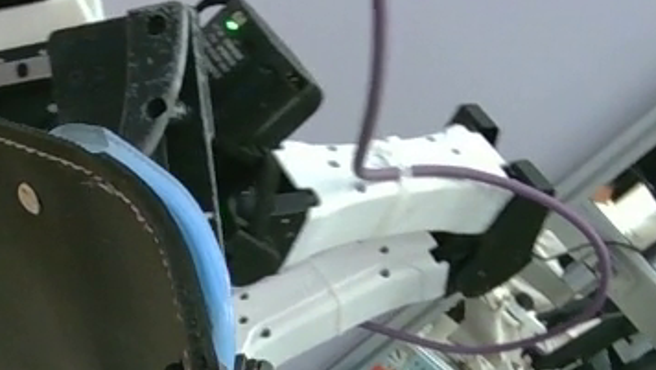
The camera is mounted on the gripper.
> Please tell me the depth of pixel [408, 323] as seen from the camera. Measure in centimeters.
92.5 centimeters.
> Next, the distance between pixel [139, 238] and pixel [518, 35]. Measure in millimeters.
734 millimeters.
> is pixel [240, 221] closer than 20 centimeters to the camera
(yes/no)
No.
